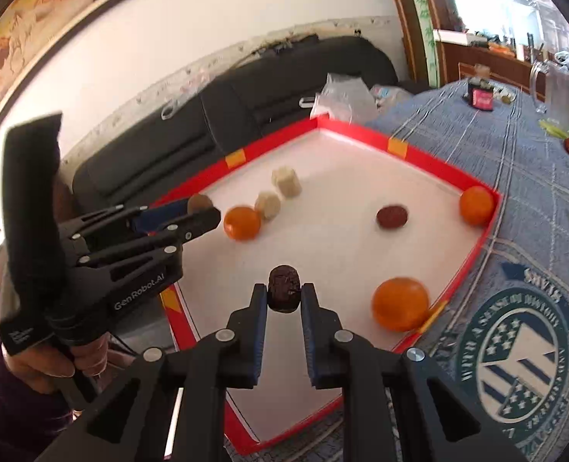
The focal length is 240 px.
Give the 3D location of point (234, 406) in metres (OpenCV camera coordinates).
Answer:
(-0.031, 0.111, 0.117)

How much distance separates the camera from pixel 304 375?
122 mm

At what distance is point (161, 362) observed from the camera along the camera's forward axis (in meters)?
0.060

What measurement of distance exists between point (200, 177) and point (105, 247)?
0.147 m

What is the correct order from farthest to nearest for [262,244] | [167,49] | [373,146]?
[167,49]
[373,146]
[262,244]

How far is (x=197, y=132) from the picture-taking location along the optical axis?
894 mm

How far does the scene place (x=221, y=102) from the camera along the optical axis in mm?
876

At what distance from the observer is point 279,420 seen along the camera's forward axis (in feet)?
0.349

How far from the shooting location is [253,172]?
0.921ft

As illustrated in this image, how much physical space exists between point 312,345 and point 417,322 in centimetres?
6.8

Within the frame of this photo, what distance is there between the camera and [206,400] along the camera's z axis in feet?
0.160

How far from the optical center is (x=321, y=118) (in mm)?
299

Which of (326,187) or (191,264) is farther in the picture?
(326,187)

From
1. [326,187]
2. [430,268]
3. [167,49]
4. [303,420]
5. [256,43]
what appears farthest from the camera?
[256,43]

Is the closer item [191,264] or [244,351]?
[244,351]

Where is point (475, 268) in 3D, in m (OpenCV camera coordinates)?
(0.146, 0.028, 0.135)

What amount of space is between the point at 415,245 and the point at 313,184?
0.119 m

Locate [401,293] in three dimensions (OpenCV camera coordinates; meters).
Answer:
(0.064, 0.034, 0.114)

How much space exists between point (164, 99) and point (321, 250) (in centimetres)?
121.1

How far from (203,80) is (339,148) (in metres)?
0.891

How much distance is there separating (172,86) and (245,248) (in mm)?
1169

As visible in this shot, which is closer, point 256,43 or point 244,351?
point 244,351

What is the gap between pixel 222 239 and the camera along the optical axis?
0.215 meters
